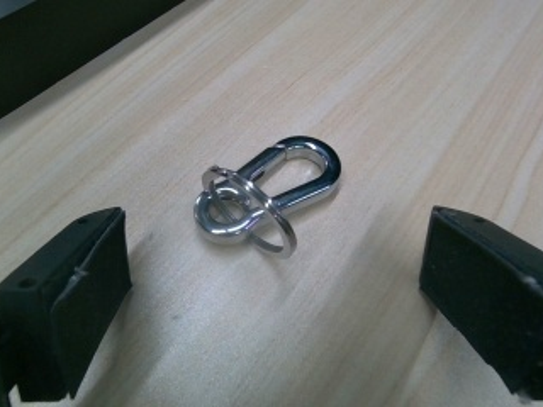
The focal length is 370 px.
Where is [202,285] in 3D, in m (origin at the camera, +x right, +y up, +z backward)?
(-0.019, -0.023, -0.099)

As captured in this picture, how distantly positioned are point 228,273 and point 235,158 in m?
0.04

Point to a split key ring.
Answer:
(223, 233)

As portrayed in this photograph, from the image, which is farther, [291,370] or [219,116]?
[219,116]

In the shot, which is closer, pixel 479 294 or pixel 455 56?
pixel 479 294

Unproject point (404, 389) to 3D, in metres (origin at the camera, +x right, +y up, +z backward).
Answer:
(0.032, -0.045, -0.092)

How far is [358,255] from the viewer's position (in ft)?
0.36

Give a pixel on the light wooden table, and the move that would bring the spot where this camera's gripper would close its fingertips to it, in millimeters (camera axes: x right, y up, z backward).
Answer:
[423, 94], offset (56, 48, -30)

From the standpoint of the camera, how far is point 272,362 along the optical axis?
9.2 cm

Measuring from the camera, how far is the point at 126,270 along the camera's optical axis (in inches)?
3.48

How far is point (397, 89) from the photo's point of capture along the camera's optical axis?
0.14 metres

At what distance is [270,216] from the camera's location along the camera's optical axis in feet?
0.33

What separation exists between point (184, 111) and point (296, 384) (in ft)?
0.31

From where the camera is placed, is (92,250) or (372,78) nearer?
(92,250)

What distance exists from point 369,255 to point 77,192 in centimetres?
9.0

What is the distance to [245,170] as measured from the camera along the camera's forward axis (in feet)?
0.38

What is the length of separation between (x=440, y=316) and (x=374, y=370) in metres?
0.02

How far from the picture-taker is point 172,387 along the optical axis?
0.09m

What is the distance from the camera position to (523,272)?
6.5 cm
